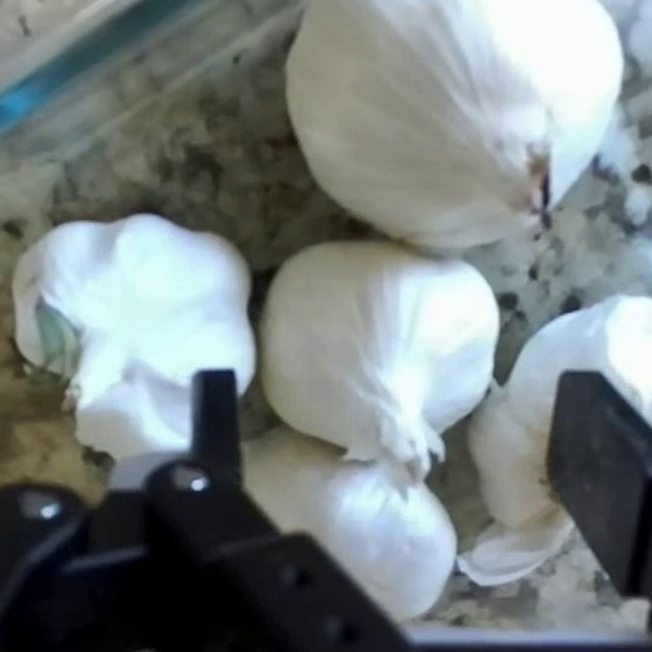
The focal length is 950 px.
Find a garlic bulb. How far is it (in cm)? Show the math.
Position in the image: (383, 317)
Edges: (263, 309), (484, 389)
Apparent span = √((484 - 263)² + (389 - 309)²) = 235 px
Physical span ≈ 4.8 cm
Depth = focal length · physical span / apparent span = 950 · 4.8 / 235 = 19.4 cm
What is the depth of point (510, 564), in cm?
22.7
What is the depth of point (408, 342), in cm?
18.0
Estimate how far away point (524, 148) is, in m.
0.157
